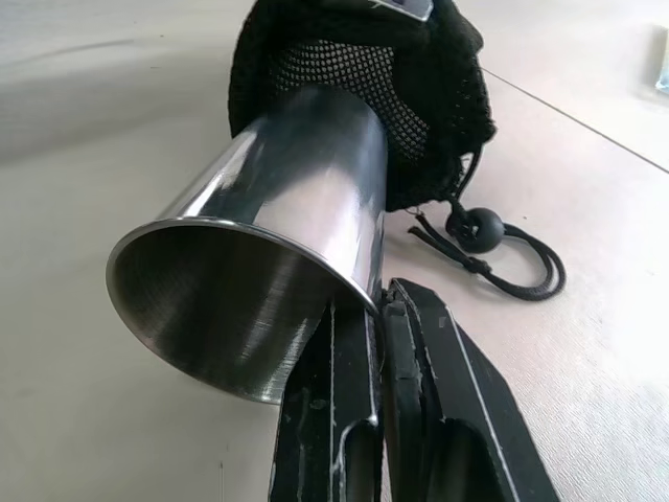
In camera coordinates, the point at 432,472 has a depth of 2.4 inches.
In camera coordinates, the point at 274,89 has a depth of 5.3 inches.
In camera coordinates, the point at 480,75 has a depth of 4.8 inches.
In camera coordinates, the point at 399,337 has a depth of 2.8 inches.
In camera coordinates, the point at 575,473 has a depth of 4.2 inches.
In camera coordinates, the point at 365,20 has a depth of 4.5 inches.
